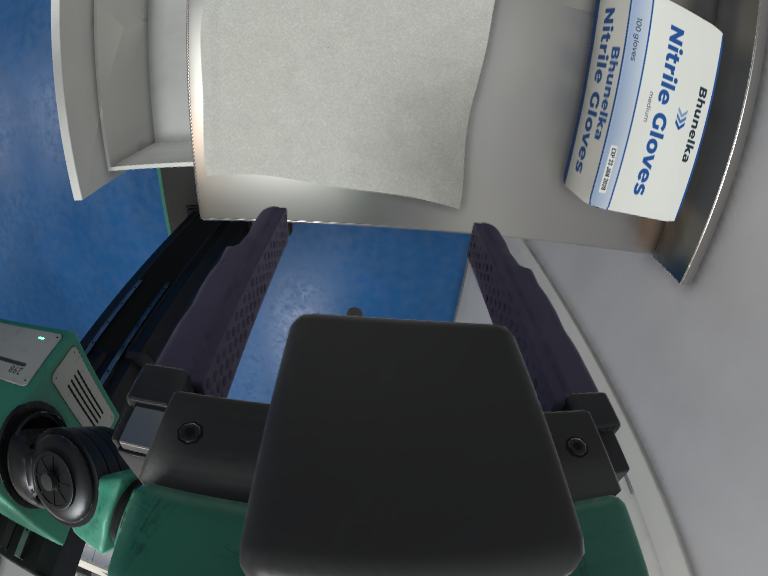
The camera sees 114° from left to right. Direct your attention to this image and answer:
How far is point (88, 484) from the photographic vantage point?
22.1 cm

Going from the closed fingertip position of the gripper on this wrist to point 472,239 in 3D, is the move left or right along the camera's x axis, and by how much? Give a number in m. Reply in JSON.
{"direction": "right", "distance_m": 0.040}

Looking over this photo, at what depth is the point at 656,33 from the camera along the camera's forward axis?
8.62 inches

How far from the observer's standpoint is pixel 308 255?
4.745 ft

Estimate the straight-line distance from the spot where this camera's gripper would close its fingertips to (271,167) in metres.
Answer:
0.237

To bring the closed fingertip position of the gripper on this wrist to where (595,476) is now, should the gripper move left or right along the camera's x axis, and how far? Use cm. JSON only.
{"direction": "right", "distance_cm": 3.8}

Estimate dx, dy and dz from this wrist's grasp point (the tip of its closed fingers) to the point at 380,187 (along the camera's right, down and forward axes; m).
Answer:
(-0.002, -0.074, 0.204)

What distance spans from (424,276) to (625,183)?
47.55 inches

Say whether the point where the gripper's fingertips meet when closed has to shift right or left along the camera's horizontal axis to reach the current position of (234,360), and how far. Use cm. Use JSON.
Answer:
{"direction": "left", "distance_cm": 3.9}

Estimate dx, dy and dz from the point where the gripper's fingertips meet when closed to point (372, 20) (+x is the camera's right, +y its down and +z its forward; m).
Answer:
(-0.008, -0.209, 0.113)

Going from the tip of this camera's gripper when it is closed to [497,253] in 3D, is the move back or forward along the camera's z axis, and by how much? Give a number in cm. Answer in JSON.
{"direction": "back", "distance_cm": 2.5}

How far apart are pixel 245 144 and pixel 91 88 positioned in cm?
30.5

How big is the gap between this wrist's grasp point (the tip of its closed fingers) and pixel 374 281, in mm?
1350

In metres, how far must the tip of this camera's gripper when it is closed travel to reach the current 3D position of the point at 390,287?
1.367

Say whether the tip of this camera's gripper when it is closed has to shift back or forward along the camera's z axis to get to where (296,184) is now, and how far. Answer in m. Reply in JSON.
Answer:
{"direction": "forward", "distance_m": 0.205}

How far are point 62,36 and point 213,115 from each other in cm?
27.8

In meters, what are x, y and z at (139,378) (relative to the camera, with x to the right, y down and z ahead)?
(-0.054, 0.020, 0.071)

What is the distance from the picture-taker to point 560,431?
0.205ft

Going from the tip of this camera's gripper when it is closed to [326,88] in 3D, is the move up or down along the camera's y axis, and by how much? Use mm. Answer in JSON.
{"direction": "up", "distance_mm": 156}

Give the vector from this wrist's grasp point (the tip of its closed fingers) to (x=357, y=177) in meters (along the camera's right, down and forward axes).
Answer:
(-0.024, -0.083, 0.198)
